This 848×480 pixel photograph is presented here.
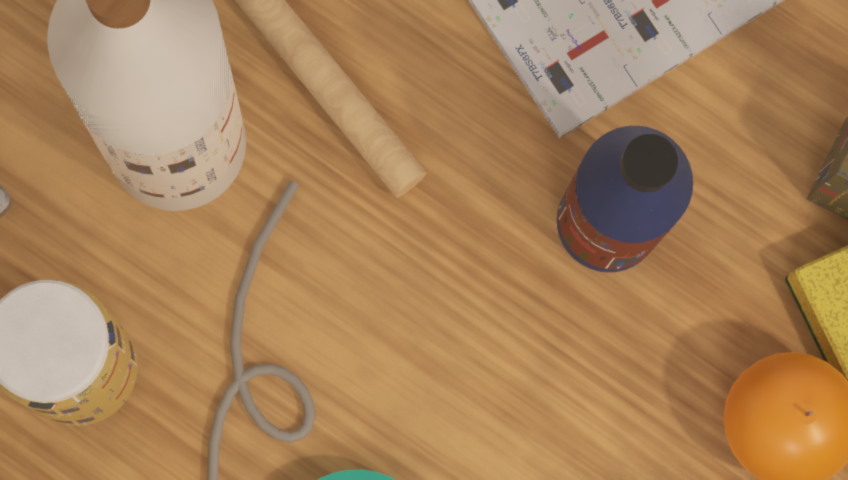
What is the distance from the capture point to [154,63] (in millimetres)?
922

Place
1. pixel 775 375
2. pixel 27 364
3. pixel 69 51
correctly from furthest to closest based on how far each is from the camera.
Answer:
1. pixel 775 375
2. pixel 27 364
3. pixel 69 51

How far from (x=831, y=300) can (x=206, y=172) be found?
38.8 cm

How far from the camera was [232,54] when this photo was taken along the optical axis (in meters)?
1.20

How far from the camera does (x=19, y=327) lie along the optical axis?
1.02m

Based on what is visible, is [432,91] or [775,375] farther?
[432,91]

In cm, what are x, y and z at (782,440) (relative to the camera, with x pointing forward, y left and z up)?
(109.4, -20.9, -11.7)

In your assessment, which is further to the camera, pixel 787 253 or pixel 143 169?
pixel 787 253

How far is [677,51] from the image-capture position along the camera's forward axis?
1.20m

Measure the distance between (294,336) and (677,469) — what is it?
25.1 cm

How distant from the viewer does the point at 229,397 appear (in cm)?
115.1

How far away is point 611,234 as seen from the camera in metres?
1.07

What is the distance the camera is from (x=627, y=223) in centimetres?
105.4

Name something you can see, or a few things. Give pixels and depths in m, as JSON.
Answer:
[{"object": "jar", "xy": [64, 353], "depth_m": 1.023}]

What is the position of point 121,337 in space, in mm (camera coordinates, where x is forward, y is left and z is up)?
(1080, 174, -56)

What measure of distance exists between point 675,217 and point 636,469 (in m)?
0.18

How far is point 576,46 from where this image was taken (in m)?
1.20

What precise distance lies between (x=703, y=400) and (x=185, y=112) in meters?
0.40
